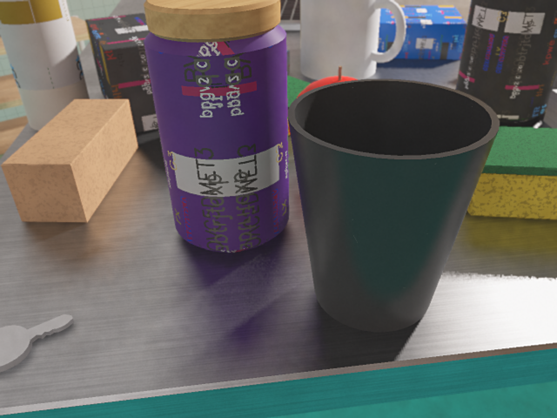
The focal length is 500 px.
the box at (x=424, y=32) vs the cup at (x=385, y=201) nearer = the cup
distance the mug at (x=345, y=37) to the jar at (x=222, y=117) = 0.333 m
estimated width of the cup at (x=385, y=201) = 0.077 m
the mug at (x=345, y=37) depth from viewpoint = 0.535 m
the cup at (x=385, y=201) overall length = 0.123 m
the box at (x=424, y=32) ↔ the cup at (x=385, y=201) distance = 0.486 m
